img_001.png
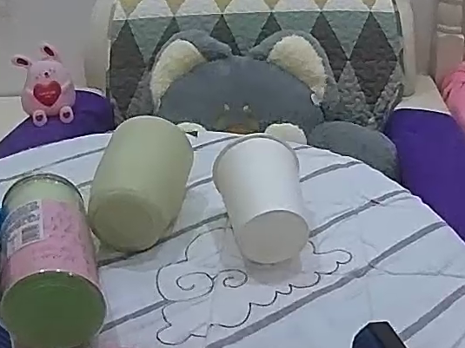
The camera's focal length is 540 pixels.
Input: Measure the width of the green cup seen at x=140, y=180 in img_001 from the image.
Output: 2.9 inches
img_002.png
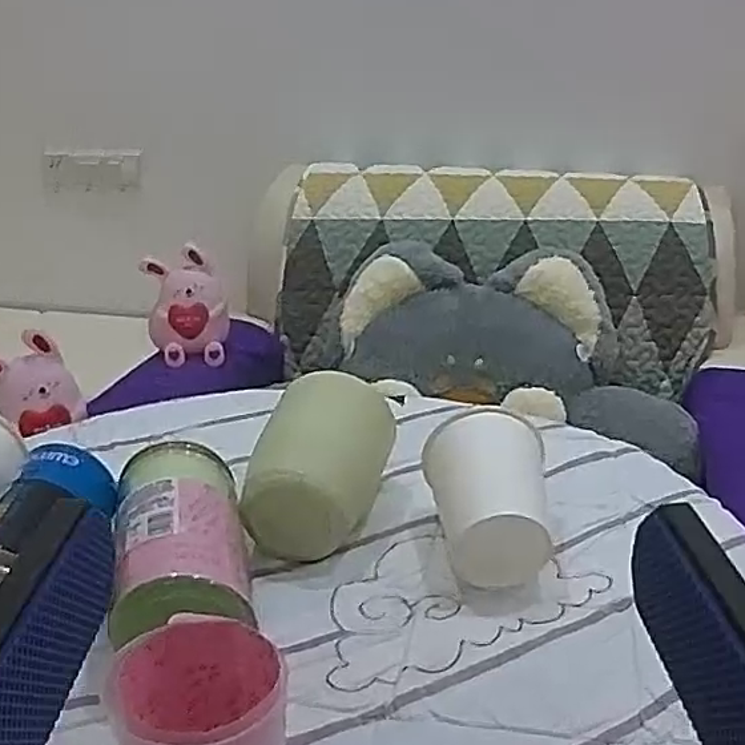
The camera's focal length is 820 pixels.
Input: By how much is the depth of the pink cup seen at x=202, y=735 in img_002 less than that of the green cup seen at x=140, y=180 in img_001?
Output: 6.8 inches
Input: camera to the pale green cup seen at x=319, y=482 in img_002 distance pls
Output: 16.6 inches
